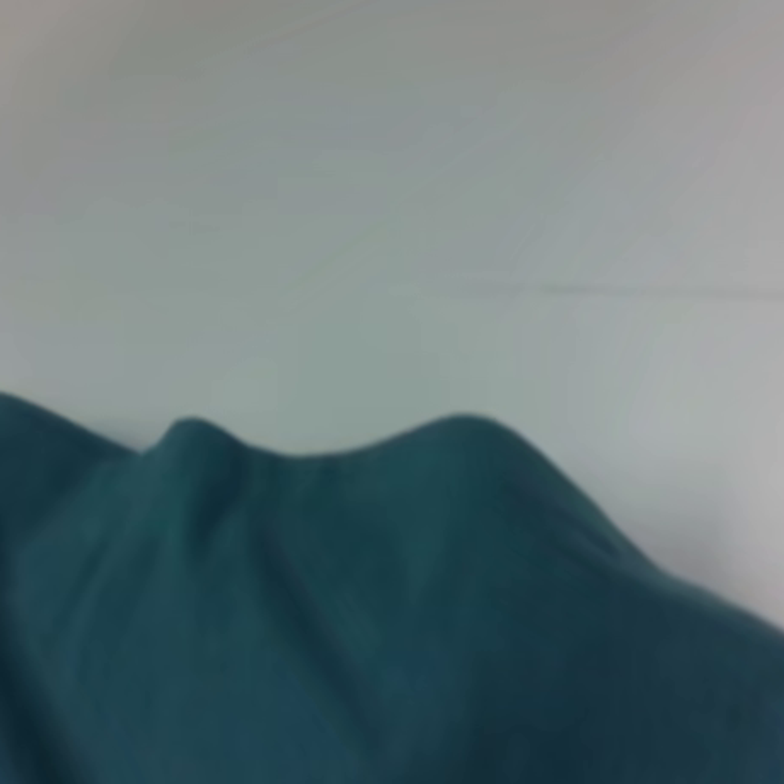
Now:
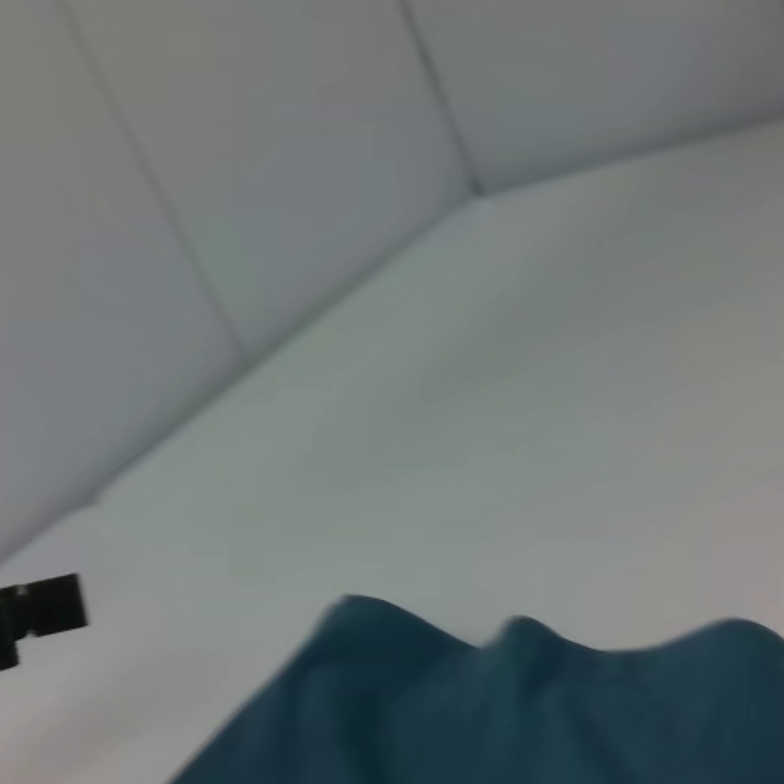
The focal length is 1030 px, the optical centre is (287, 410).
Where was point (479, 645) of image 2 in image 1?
[143, 451]
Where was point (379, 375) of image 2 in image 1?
[12, 86]
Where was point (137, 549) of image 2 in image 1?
out of view
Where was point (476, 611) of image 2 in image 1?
[135, 408]
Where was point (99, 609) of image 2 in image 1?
out of view
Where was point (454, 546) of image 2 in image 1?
[107, 318]
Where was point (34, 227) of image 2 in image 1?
out of view
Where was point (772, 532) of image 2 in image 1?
[496, 298]
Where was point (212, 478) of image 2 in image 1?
out of view
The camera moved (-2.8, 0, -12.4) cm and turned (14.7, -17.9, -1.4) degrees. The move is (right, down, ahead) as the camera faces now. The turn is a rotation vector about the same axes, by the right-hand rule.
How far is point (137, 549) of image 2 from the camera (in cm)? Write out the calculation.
Same point in image 1: out of view, so can't triangulate
Depth ~ 71.5 cm
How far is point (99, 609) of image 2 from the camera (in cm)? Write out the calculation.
Same point in image 1: out of view, so can't triangulate
Depth ~ 65.4 cm
